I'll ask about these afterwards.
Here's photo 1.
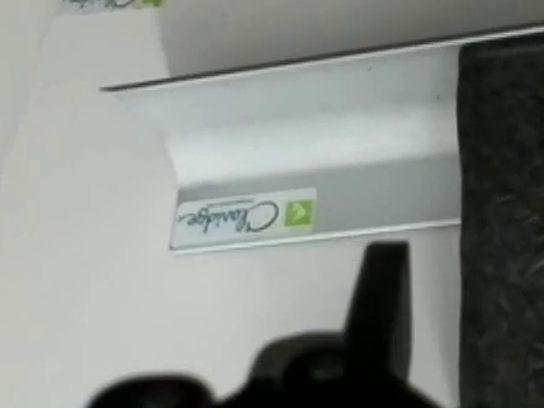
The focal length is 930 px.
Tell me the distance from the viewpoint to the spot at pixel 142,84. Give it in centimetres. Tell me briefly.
29.1 cm or so.
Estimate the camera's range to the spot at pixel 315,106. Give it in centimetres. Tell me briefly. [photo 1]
28.9 cm.
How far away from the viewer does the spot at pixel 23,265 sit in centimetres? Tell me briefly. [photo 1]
Roughly 35.3 cm.
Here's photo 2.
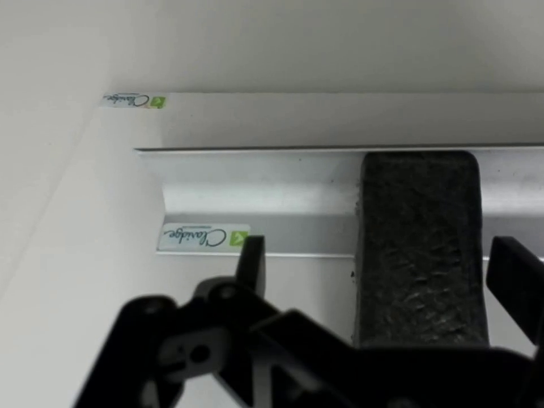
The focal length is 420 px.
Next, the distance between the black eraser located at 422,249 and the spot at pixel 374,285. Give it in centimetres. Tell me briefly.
2.5 cm
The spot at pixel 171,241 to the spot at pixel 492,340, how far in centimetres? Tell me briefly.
16.9 cm
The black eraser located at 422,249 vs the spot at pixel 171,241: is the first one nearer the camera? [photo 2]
Yep.
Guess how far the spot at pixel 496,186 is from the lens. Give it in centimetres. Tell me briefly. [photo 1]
About 23.2 cm from the camera.
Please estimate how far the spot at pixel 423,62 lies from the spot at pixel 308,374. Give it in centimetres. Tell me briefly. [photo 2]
approx 28.7 cm
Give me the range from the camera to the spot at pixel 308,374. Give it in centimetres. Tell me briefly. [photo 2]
8.0 cm, roughly.
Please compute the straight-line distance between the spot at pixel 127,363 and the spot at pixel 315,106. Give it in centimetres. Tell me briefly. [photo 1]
My estimate is 10.1 cm.
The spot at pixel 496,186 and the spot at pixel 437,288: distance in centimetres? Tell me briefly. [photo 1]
My estimate is 5.4 cm.
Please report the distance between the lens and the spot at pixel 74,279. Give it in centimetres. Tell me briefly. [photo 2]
That's 23.7 cm.
